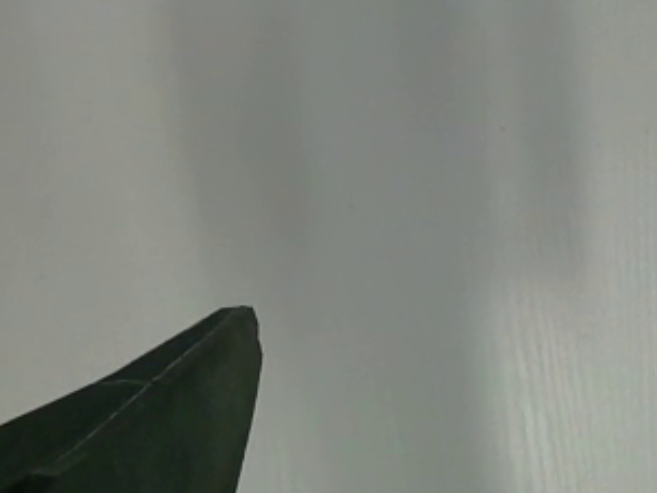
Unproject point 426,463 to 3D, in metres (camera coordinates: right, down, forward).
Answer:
(0.037, 0.081, 0.318)

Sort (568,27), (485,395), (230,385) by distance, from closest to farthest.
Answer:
(230,385) → (568,27) → (485,395)

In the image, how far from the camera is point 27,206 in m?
0.328

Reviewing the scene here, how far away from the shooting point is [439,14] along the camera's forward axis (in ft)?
0.978

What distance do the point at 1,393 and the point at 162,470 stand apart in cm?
25.1

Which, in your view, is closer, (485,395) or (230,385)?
(230,385)

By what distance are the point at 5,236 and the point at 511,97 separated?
0.191 meters

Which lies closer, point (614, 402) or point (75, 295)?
point (614, 402)

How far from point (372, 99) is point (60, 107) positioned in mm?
113

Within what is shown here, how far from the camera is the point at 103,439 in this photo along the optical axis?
0.095 m

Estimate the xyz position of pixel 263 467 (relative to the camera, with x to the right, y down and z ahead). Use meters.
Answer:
(-0.023, 0.083, 0.328)

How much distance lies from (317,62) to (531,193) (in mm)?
90

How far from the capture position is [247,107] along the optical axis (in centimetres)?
31.2

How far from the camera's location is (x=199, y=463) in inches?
4.88

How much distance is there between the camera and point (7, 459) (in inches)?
3.55

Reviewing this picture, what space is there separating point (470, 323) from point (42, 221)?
0.526ft

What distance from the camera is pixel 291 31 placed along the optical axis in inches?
12.07

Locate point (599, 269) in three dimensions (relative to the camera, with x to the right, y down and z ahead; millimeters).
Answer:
(98, 8, 300)

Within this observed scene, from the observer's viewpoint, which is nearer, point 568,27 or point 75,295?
point 568,27

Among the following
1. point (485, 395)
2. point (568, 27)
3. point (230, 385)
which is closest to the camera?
point (230, 385)

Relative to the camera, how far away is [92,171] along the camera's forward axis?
0.323m

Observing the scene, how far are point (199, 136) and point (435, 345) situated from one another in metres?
0.114

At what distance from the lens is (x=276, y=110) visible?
0.311 meters
